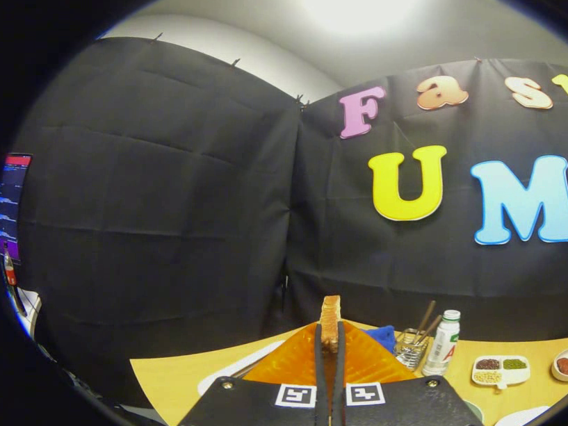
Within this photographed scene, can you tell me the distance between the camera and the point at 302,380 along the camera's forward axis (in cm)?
6.8

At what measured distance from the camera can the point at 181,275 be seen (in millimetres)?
773

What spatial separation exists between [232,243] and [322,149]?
0.683 m

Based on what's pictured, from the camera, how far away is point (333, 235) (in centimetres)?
93.3

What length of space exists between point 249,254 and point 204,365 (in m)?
0.634

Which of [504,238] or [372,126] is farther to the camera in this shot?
[372,126]

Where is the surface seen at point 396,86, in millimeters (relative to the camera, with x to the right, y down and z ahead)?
(494, -734, 849)

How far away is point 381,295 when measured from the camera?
0.689m

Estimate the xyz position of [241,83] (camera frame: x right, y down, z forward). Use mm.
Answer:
(-258, -763, 979)

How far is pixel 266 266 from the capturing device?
1054mm

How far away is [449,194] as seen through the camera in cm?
58.4

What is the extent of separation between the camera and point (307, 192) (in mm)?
1122

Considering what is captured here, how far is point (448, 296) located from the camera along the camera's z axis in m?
0.506

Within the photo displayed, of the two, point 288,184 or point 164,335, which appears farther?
point 288,184

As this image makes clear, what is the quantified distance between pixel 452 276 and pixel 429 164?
1.461 feet

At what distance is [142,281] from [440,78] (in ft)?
4.970

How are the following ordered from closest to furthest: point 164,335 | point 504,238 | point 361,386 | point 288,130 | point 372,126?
1. point 361,386
2. point 504,238
3. point 164,335
4. point 372,126
5. point 288,130

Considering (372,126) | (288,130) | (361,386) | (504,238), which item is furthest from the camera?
(288,130)

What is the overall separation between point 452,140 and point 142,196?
3.619 feet

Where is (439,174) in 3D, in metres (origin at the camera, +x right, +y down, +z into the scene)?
(0.509, -0.166, 0.626)

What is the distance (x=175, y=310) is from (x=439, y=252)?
95.9cm

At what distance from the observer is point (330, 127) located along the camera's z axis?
112.4 cm

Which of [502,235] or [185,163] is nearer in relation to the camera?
[502,235]
